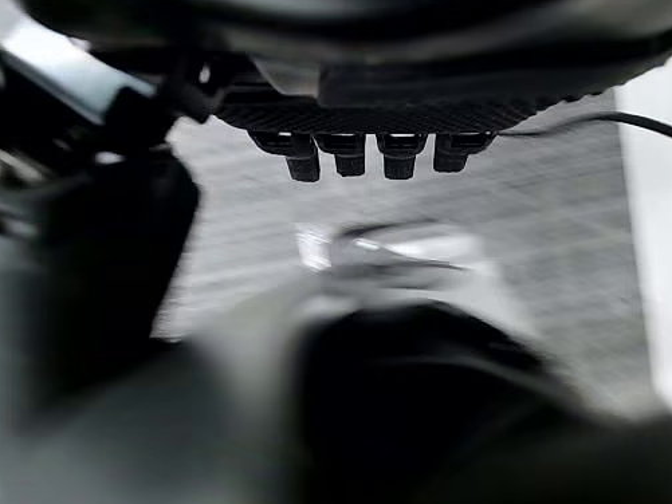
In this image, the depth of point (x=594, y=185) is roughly 58 cm.
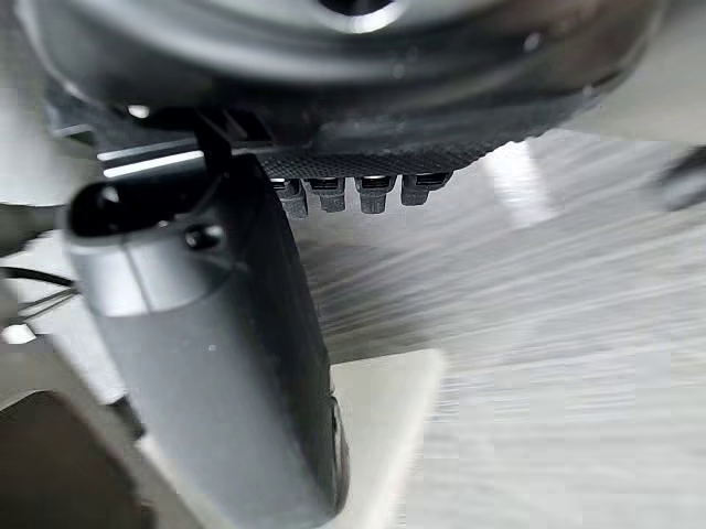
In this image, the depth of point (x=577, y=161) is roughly 58 cm.
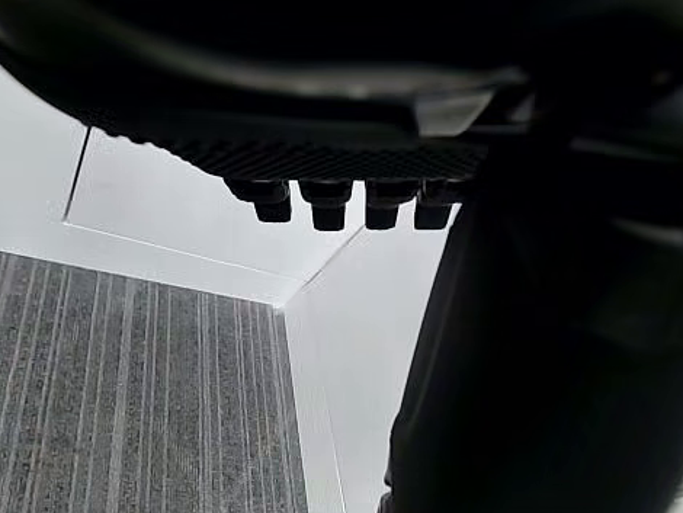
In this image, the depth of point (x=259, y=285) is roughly 78 cm.
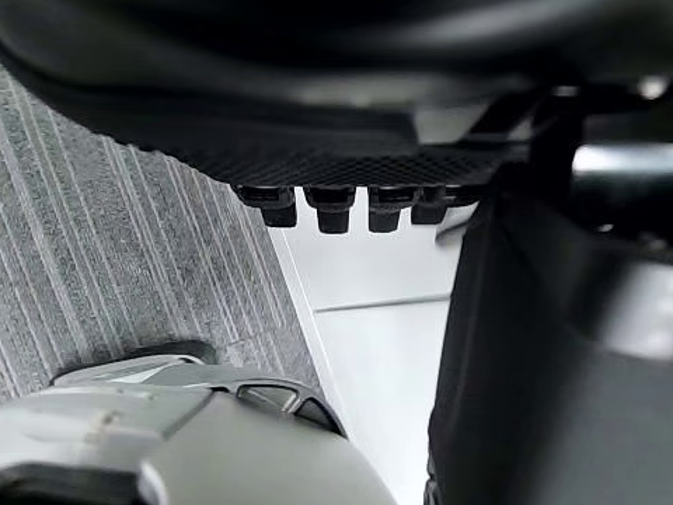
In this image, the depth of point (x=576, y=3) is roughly 4 cm.
